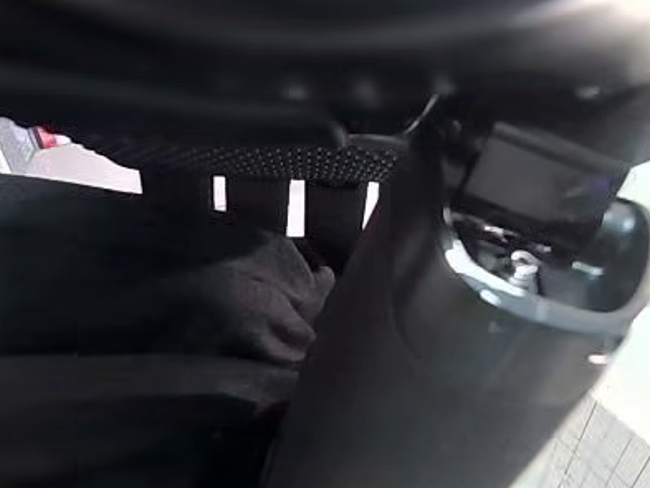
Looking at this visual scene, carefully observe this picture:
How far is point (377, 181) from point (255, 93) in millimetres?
71

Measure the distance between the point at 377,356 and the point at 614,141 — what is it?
46 millimetres

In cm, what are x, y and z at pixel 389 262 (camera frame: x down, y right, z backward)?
(0.3, 1.0, -7.8)

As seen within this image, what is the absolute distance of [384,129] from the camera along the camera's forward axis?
0.262 feet

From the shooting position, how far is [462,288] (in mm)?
68

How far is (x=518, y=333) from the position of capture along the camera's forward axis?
69 mm

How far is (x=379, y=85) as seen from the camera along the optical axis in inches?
2.56

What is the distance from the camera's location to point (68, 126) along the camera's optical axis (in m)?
0.075

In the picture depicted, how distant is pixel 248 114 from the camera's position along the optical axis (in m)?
0.071

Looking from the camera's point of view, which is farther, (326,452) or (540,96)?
(326,452)

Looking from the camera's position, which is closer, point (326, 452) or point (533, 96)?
point (533, 96)

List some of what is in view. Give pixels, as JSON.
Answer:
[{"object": "dark cloth", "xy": [10, 435]}]

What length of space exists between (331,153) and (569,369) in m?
0.077

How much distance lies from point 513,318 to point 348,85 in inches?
1.49

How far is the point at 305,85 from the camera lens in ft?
0.212

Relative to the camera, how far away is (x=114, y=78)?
6.4 centimetres

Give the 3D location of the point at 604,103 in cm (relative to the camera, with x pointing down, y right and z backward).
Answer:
(-1.9, 3.7, -6.9)
